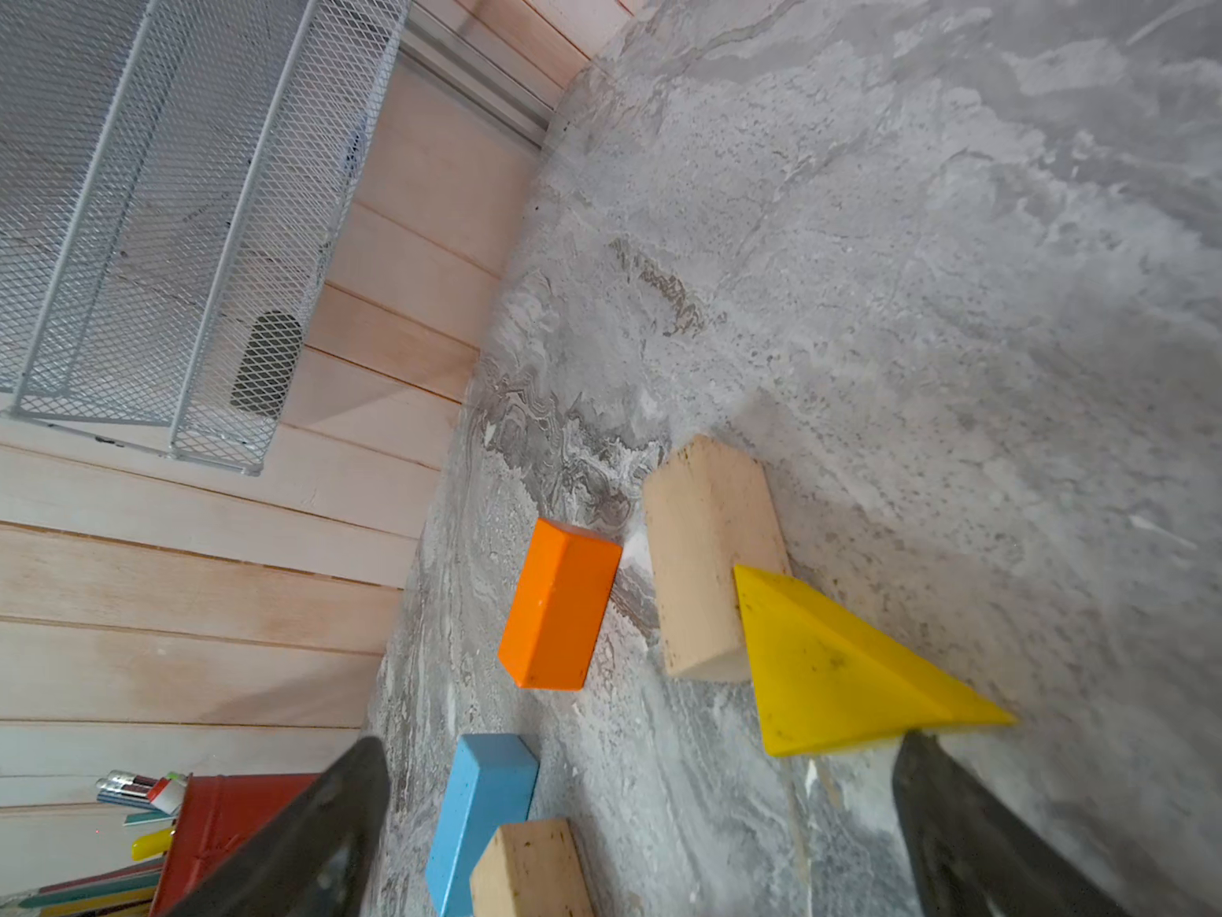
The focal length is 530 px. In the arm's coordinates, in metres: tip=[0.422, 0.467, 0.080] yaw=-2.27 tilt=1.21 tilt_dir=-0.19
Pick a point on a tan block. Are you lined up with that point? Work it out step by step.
Tan block: pixel (709, 509)
Where the gripper would land, going straight down: (844, 768)
Offset right in the picture ≈ -0.008 m
Offset up in the picture ≈ 0.058 m
Picture right, in the arm's axes = (cos(yaw), sin(yaw)) = (cos(-2.27), sin(-2.27)) = (-0.644, -0.765)
Picture up, in the arm's axes = (-sin(yaw), cos(yaw)) = (0.765, -0.644)
Move = offset right · picture right + offset up · picture up = -0.008 · (-0.644, -0.765) + 0.058 · (0.765, -0.644) = (0.050, -0.031) m
Goal = tip + move = (0.422, 0.467) + (0.050, -0.031) = (0.472, 0.436) m
Length of the move = √(0.050² + (-0.031)²) = 0.059 m
Lined up (within 0.02 m)? 0.059 ≥ 0.02, so no
